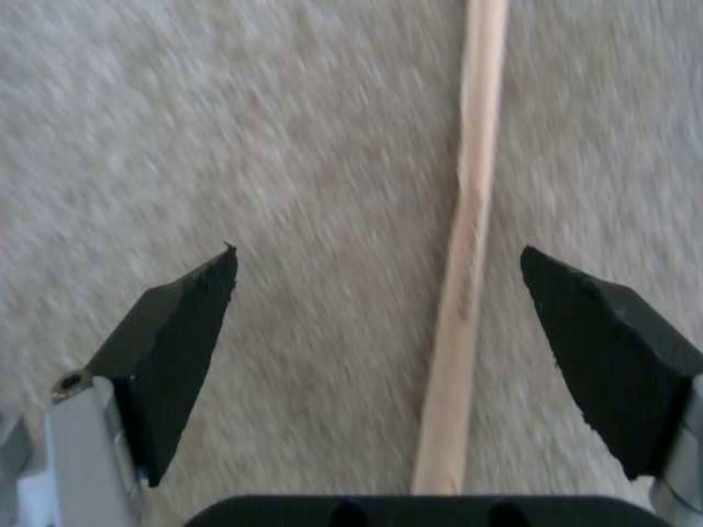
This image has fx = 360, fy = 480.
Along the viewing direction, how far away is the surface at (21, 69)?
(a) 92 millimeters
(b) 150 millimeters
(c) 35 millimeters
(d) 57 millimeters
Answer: b
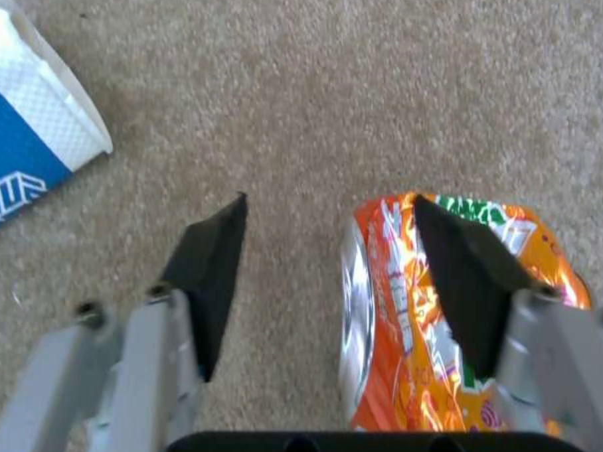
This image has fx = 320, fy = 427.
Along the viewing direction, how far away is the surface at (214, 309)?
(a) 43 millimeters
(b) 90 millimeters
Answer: b
